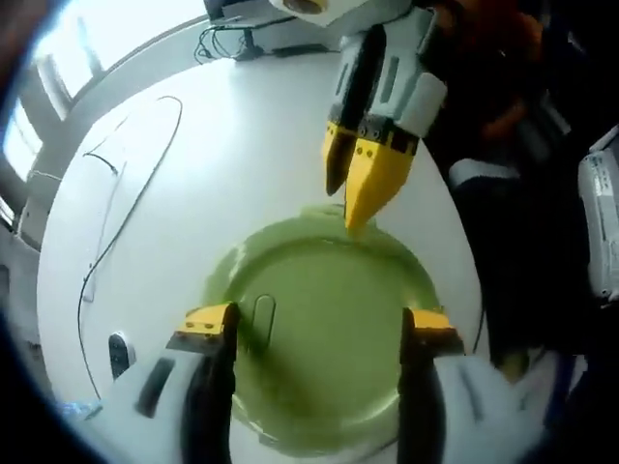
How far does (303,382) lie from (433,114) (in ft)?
0.55

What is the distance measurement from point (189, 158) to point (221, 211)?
134 millimetres

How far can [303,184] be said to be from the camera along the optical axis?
248mm

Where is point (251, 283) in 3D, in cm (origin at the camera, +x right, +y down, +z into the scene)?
(-4.2, 3.9, 12.8)

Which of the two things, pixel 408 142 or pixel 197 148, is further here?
pixel 197 148

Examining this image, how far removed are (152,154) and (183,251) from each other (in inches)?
9.53

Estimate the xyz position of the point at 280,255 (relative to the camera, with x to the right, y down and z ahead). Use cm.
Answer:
(-2.3, 2.1, 13.4)

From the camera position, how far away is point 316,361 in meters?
0.11

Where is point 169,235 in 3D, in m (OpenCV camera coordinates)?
(-0.188, 0.014, 0.217)

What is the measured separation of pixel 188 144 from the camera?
28.7 centimetres

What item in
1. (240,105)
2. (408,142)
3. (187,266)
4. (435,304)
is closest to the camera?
(408,142)

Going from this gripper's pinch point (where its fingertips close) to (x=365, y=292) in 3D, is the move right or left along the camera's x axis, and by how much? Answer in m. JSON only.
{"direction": "right", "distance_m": 0.036}

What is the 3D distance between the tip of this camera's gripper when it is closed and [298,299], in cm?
0.9

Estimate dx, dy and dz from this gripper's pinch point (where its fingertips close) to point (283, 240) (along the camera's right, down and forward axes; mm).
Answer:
(-18, -40, 12)

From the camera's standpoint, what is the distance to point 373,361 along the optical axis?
11.1cm

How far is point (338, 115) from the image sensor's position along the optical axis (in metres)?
0.12

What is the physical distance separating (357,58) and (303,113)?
0.23m

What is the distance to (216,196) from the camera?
241 millimetres

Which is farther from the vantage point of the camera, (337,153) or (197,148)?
(197,148)

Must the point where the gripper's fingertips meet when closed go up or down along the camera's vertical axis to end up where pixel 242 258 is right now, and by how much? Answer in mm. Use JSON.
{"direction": "up", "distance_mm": 28}

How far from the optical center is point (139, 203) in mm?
238

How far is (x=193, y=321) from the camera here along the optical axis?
0.260ft

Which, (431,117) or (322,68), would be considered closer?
(431,117)

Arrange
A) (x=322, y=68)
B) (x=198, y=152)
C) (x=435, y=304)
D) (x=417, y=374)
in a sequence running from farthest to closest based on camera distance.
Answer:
(x=322, y=68) → (x=198, y=152) → (x=435, y=304) → (x=417, y=374)

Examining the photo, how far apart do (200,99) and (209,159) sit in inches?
9.47

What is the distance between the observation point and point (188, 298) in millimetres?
186

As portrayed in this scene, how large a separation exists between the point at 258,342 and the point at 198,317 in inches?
1.91
